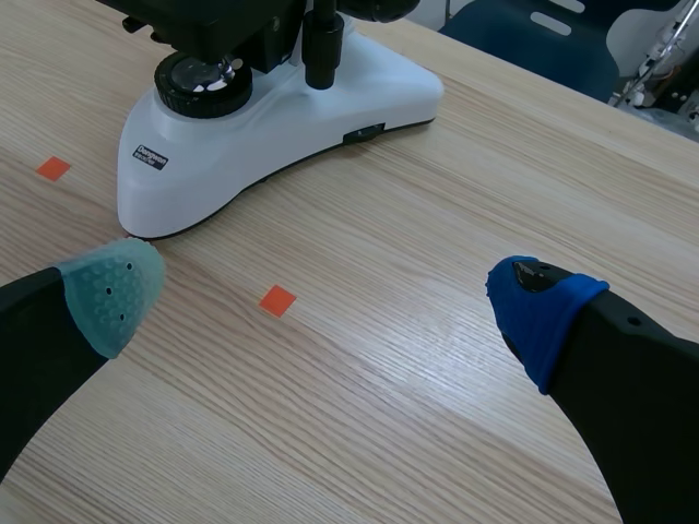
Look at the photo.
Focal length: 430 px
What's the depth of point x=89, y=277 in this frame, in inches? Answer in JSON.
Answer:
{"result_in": 3.6}
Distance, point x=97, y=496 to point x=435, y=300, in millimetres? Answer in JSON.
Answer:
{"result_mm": 243}
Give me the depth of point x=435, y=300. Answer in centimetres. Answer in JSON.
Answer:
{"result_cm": 32.2}
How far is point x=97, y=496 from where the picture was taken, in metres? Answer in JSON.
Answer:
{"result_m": 0.234}
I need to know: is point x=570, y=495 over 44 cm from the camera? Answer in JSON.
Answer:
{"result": false}
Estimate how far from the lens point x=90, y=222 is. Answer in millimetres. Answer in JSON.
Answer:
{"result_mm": 318}
